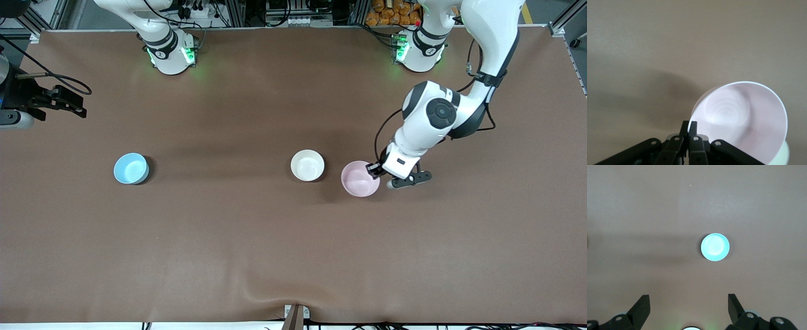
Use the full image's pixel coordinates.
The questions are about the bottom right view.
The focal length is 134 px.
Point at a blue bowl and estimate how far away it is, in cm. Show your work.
Location: (715, 247)
Endpoints: (700, 247), (729, 247)
Span in pixels = 729 - 700 = 29 px
True span: about 12.2 cm
Depth = focal length * true span / span in pixels = 134 * 12.2 / 29 = 56.4 cm
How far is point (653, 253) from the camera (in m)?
0.606
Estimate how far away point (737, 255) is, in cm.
60.2
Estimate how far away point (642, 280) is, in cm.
63.5
